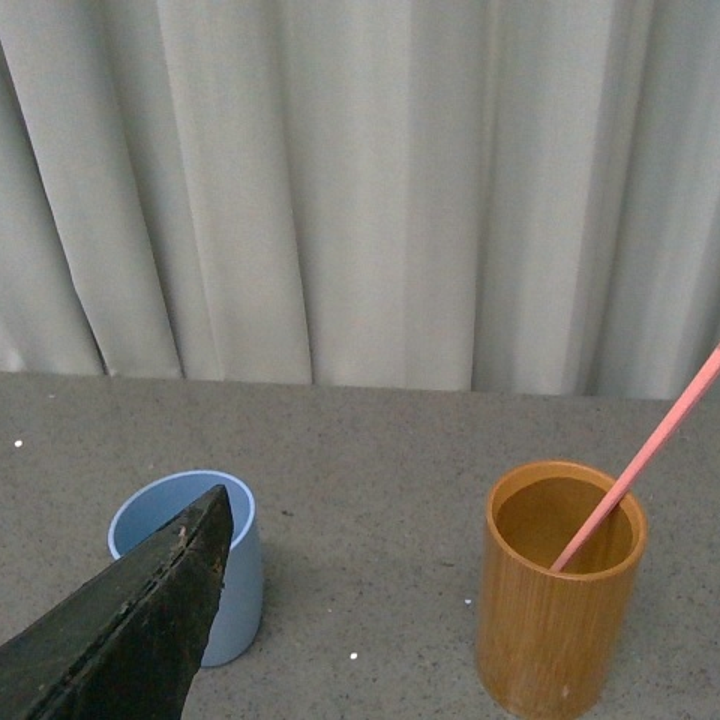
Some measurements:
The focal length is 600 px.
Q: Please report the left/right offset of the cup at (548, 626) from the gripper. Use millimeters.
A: Right 57 mm
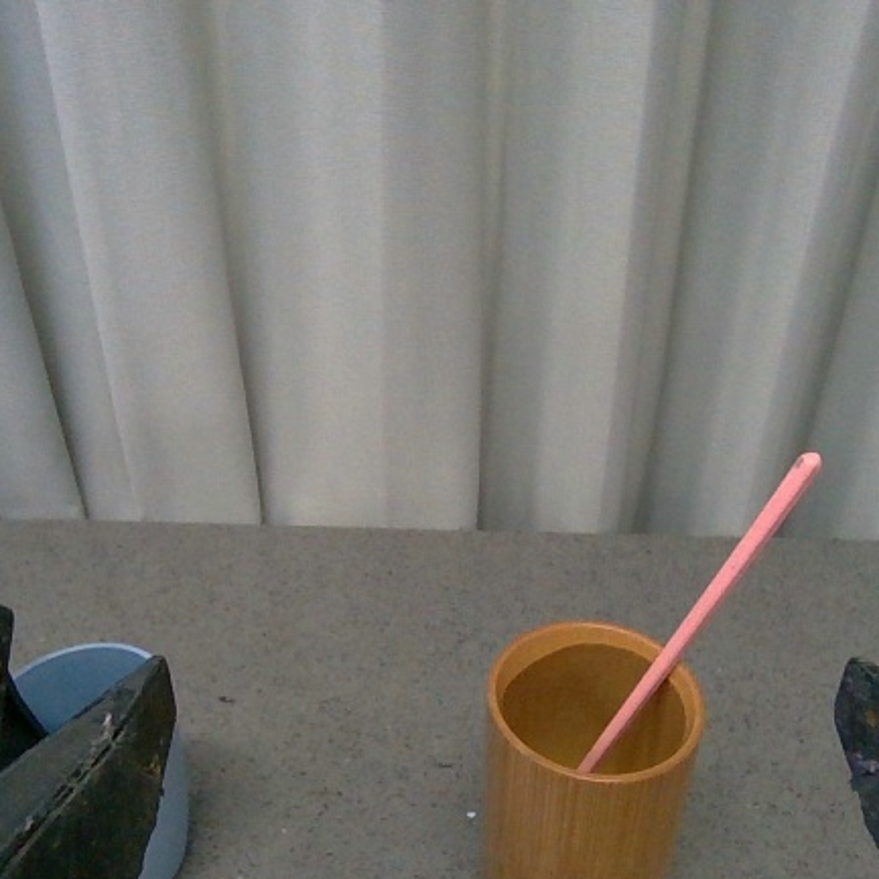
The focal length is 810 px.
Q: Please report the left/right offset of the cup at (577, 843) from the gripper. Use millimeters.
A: Right 48 mm
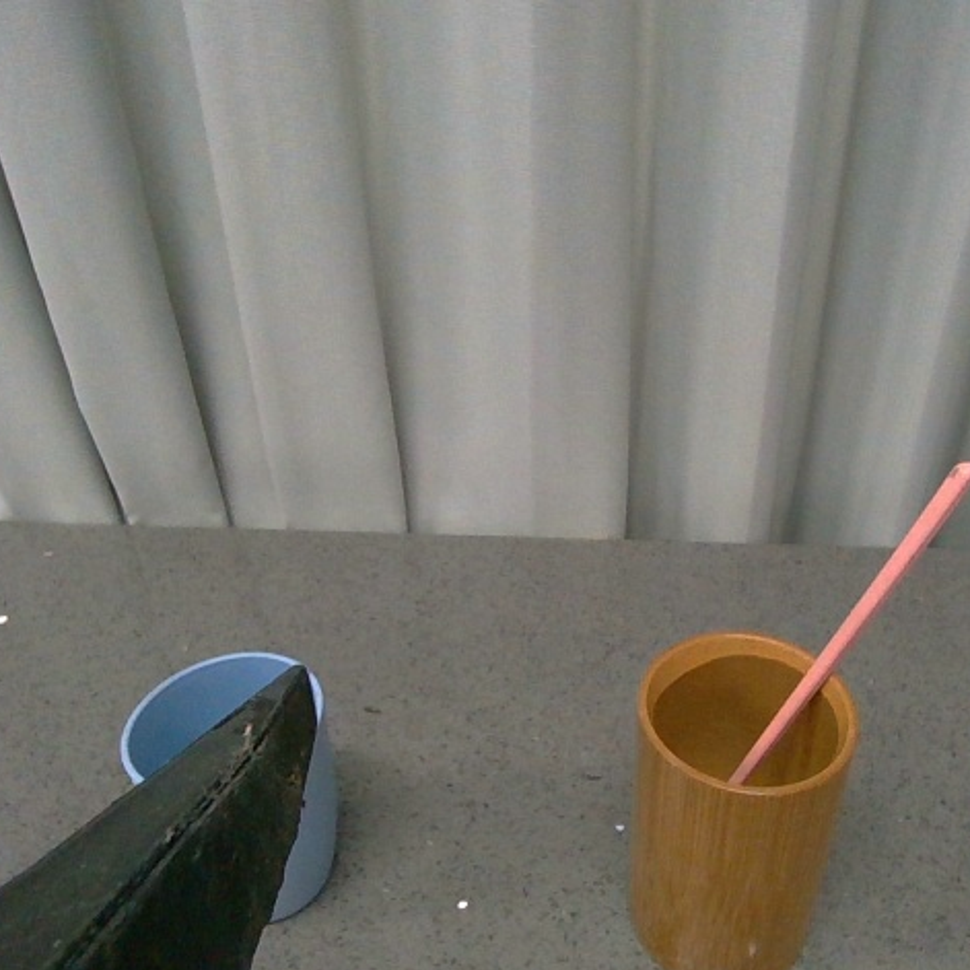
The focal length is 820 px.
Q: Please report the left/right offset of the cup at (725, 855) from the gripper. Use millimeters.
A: Right 50 mm
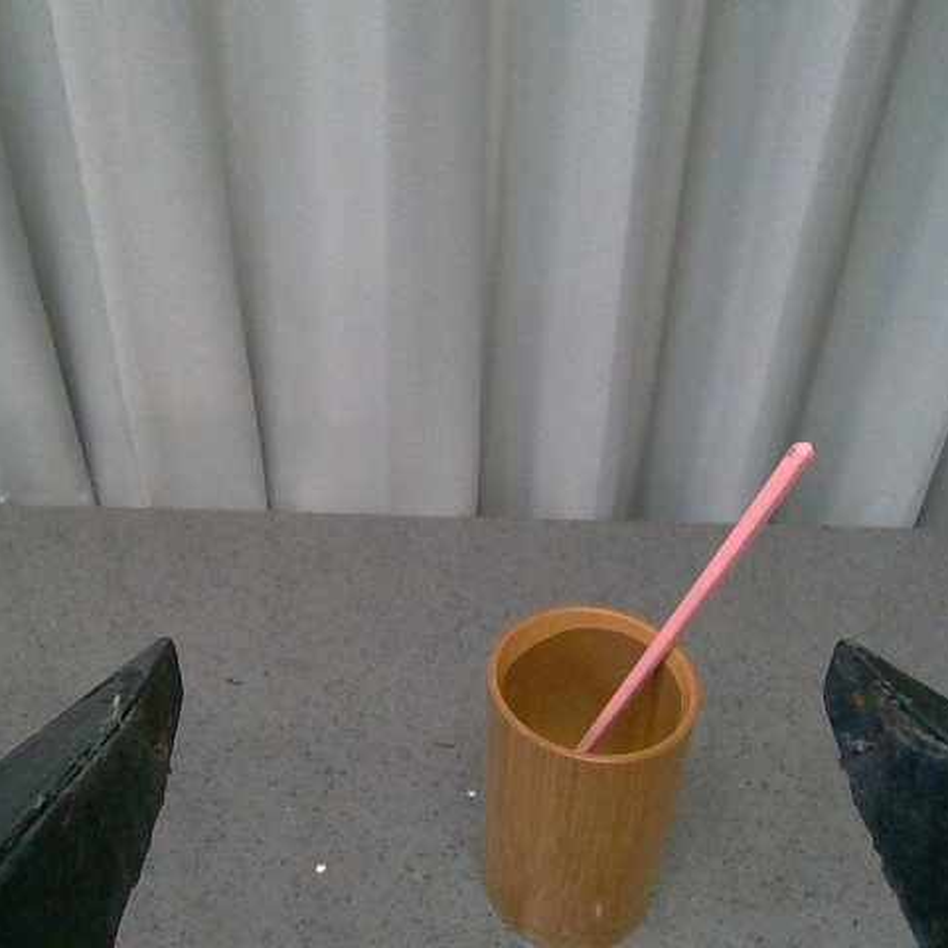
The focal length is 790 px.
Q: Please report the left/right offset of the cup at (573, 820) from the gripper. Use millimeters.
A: Right 48 mm
